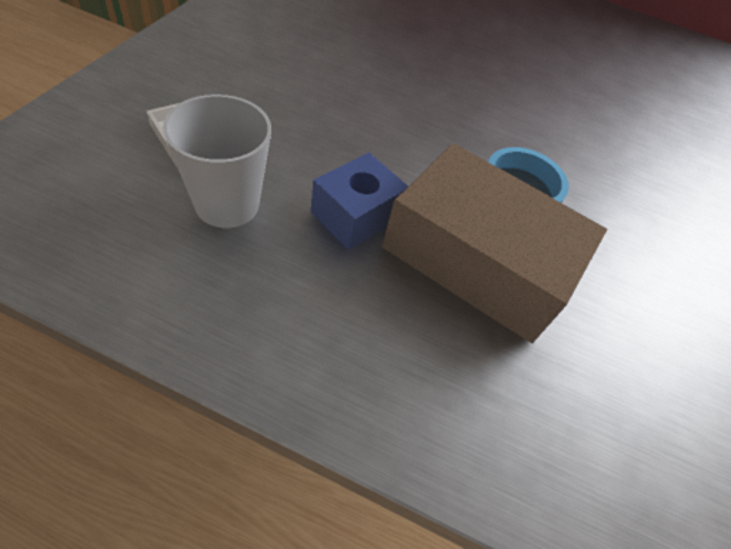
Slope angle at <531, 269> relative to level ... 0 deg
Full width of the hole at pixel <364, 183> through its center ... 2.9 centimeters
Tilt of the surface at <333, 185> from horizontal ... 1 deg
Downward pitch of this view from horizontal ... 53 deg
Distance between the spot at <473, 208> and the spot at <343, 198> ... 11.6 centimeters
